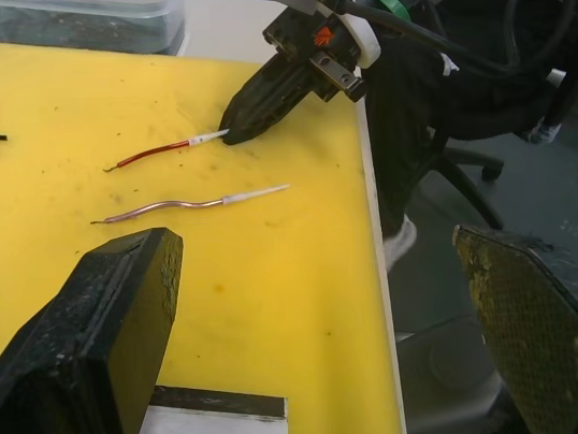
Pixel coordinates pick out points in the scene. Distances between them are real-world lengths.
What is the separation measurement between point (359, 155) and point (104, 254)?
0.239 metres

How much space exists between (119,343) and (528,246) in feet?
0.234

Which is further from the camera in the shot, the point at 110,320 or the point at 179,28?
the point at 179,28

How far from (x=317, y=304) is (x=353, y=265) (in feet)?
0.108

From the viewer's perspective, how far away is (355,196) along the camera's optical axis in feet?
0.869

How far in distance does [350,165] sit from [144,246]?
22.2cm

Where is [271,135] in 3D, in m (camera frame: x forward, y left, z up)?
(0.301, 0.012, 0.057)

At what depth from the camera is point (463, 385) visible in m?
0.325

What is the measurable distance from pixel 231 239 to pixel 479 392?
0.232 metres

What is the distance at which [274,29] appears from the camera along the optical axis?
25.9cm

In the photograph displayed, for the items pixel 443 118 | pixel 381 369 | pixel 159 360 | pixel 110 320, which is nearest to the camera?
pixel 110 320

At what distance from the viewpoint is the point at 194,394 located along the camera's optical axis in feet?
0.546

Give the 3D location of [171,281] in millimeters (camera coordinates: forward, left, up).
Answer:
(91, 25, -14)

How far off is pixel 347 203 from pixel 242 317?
0.334 feet

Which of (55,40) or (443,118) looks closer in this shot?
(55,40)

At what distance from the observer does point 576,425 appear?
63 millimetres

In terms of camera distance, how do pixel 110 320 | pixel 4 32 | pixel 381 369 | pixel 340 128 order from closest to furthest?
pixel 110 320, pixel 381 369, pixel 340 128, pixel 4 32

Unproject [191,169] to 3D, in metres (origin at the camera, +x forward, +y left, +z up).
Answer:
(0.267, 0.061, 0.030)

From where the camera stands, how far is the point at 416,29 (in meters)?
0.209

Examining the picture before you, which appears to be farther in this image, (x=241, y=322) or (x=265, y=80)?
(x=265, y=80)

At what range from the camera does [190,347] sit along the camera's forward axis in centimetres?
18.2

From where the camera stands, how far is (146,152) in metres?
0.272

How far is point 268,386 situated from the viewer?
0.174 metres
